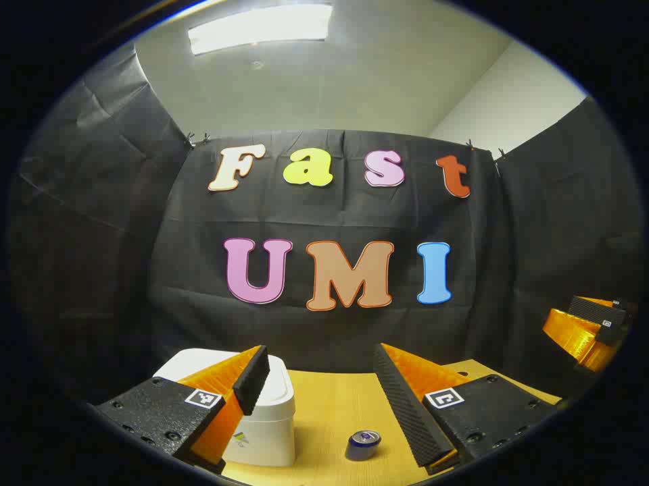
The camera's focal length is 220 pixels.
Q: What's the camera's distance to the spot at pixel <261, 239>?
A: About 32.1 in.
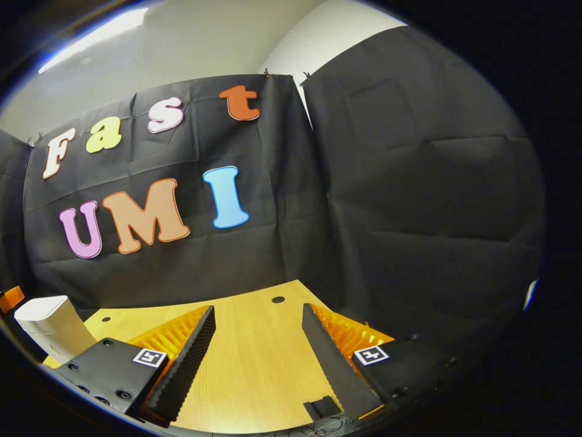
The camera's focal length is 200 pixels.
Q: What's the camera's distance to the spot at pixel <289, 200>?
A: About 38.7 in.
